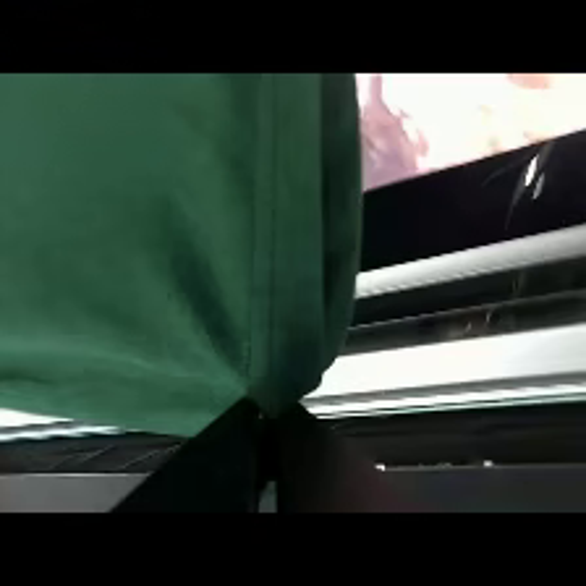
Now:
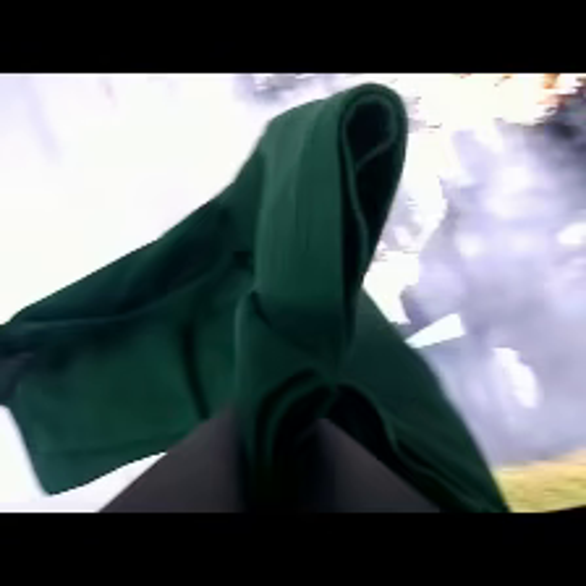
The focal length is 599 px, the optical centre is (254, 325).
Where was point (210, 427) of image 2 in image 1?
on the gripper
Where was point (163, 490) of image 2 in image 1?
on the gripper
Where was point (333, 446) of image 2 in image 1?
on the gripper
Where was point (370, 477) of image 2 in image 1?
on the gripper
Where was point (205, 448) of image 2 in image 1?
on the gripper
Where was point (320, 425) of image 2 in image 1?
on the gripper
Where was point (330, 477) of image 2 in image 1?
on the gripper
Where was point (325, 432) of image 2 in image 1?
on the gripper
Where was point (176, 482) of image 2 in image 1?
on the gripper
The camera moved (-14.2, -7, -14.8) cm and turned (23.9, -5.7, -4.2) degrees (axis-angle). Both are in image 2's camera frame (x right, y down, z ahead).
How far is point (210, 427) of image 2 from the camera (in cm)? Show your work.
In image 1: it moves with the camera, so can't triangulate
Estimated depth ≈ 13.5 cm
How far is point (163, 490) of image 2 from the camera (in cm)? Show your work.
In image 1: it moves with the camera, so can't triangulate
Estimated depth ≈ 10.5 cm
